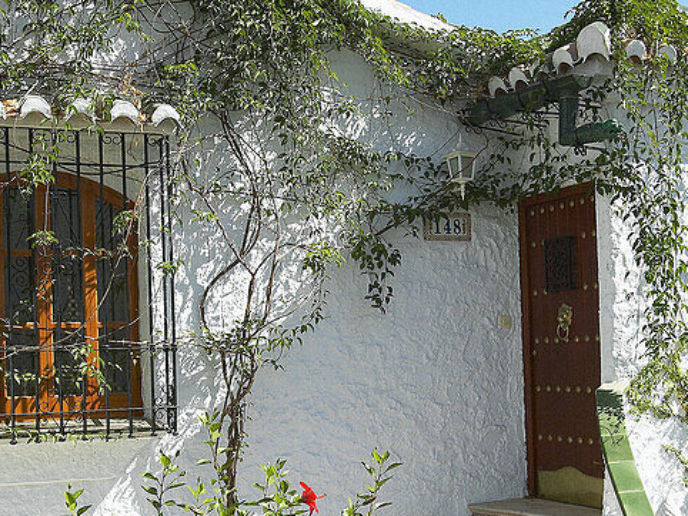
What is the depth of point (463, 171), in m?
7.332
